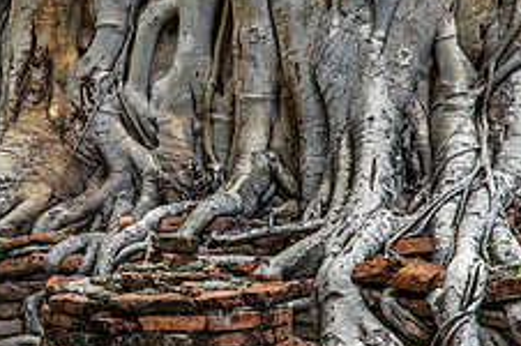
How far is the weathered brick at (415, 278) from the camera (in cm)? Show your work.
Opposite edges: (391, 274), (442, 284)
Real span ≈ 22.3 cm
Apparent span = √((442 − 391)² + (284 − 274)²) = 52 px
Focal length ≈ 1120 px
Depth = focal length × real span / apparent span = 1120 × 22.3 / 52 = 480.3 cm
